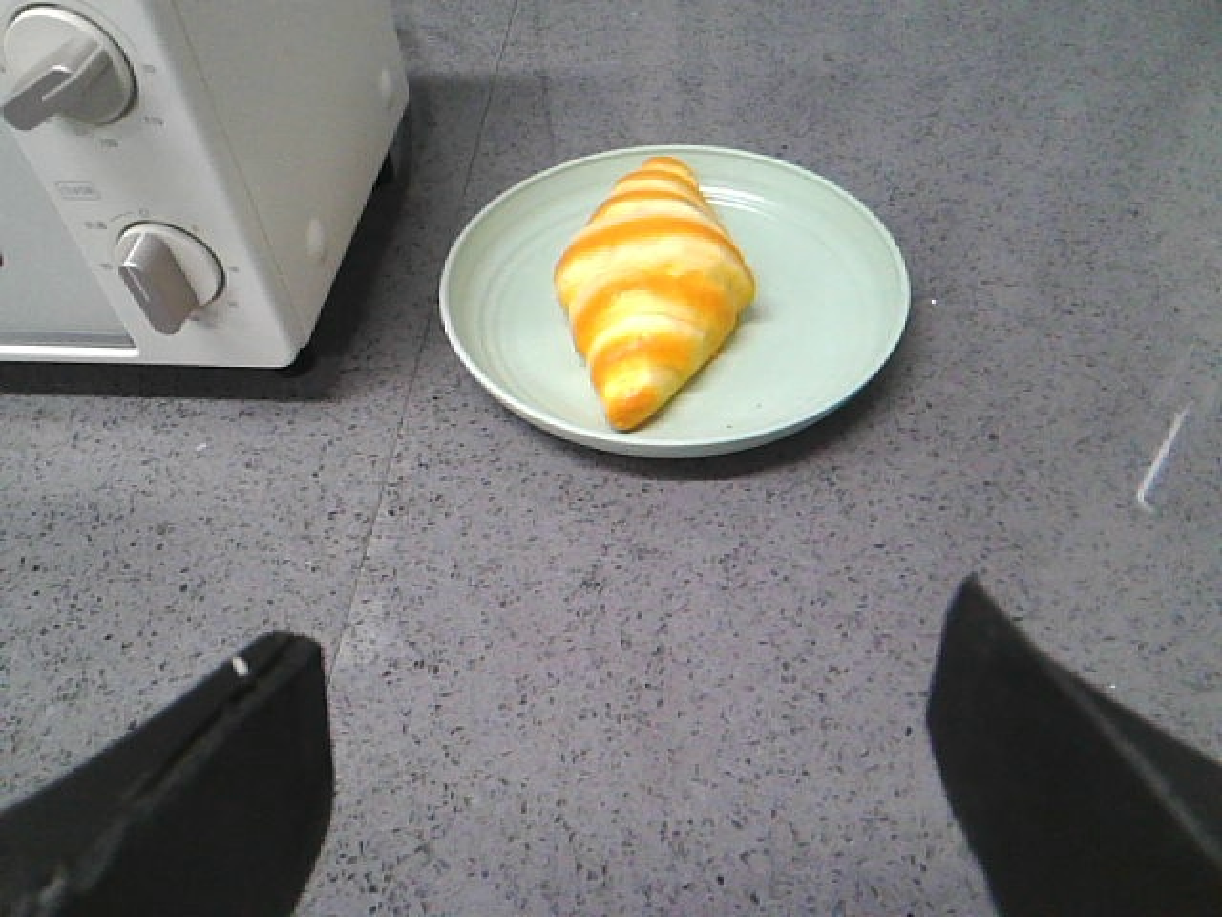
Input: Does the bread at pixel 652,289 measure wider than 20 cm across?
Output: No
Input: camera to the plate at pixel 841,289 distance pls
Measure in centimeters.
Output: 41.5 cm
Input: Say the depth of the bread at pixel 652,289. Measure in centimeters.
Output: 36.9 cm
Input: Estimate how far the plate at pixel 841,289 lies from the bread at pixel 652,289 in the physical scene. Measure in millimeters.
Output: 98 mm
